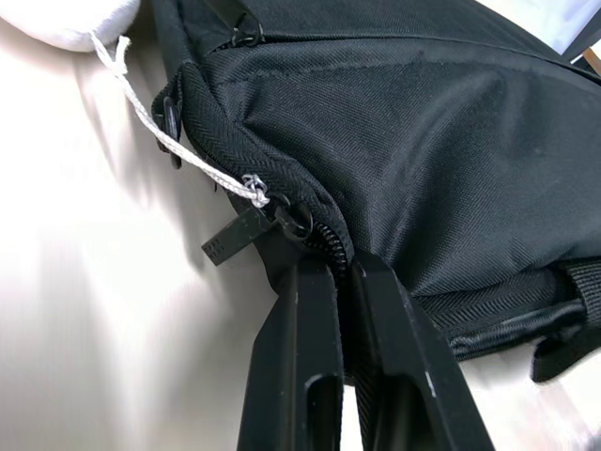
From where the camera sits, does pixel (177, 260) lie nearer than the zip puller @ (239, 238)? Reply YES or NO. Answer: NO.
Who's farther from the camera here, pixel (485, 300) or pixel (377, 283)? Answer: Pixel (485, 300).
Taking pixel (269, 136) as the closer one, how much farther is pixel (548, 402)? Answer: Approximately 75 millimeters.
Roughly how far is pixel (269, 136) from the zip puller @ (239, 238) in the actual scene? Answer: Approximately 29 millimeters.
Give me the range from the camera to pixel (335, 436). Answer: Approximately 62 millimeters.
Please report the distance between the lens and pixel (403, 317). Answer: Approximately 68 millimeters.
For the log: distance between pixel (377, 283) and pixel (548, 402)? Answer: Approximately 163 millimeters.
